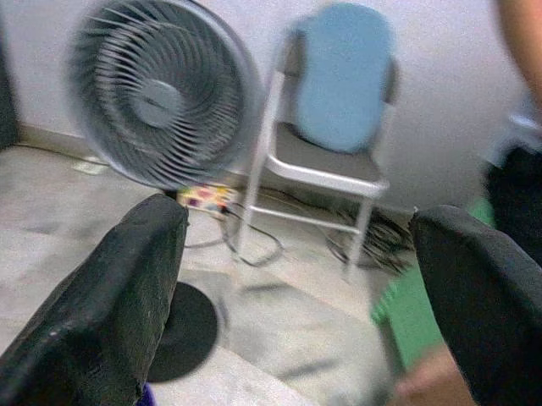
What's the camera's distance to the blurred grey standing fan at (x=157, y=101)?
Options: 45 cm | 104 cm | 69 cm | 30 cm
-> 45 cm
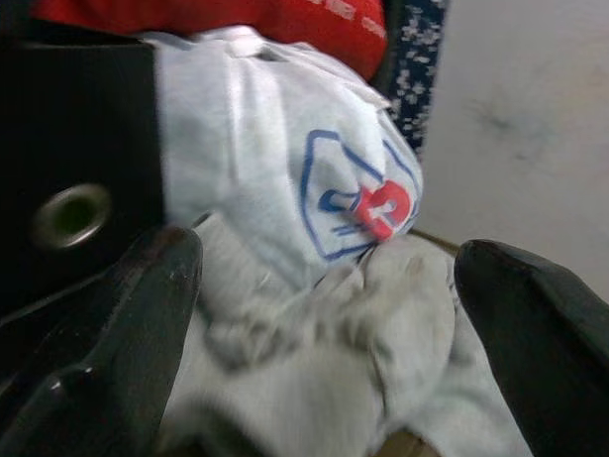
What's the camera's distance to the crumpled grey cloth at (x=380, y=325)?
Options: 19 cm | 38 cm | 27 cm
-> 19 cm
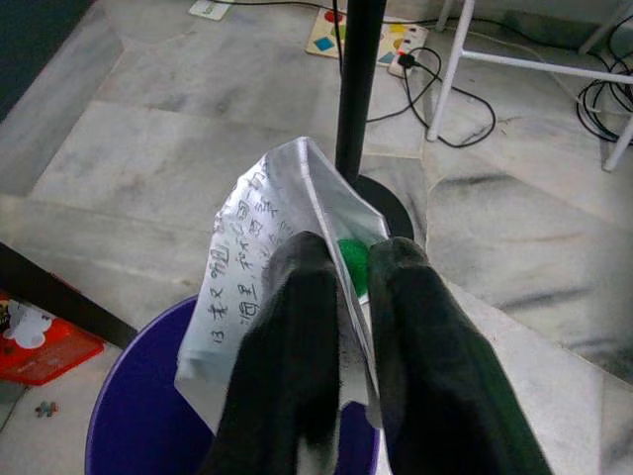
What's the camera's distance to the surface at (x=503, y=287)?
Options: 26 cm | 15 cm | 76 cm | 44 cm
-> 76 cm
